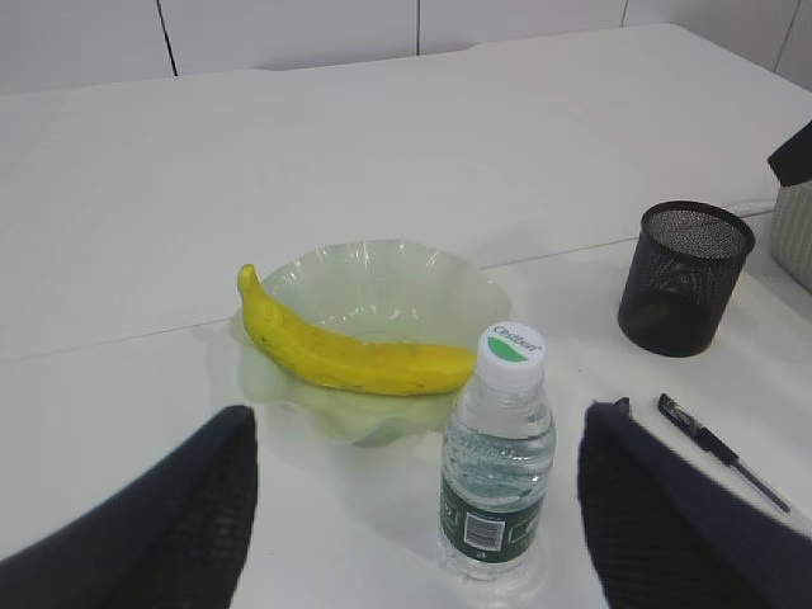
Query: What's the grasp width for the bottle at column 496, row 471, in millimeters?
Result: 56 millimeters.
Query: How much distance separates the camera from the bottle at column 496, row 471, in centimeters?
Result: 31.8 centimeters.
